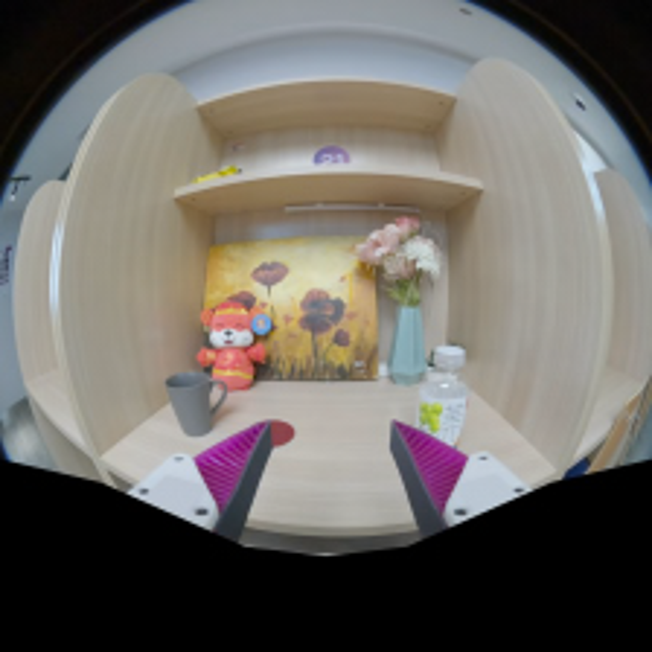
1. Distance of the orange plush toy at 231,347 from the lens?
59.6 cm
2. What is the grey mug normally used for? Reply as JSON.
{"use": "holding drinks"}
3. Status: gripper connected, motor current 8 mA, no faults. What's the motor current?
8 mA
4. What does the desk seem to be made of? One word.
Wood
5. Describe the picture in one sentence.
A two-fingered gripper reaches towards a pale wooden desk cubicle holding a grey mug, a red plush toy, a flower painting, a vase of flowers and a bottle.
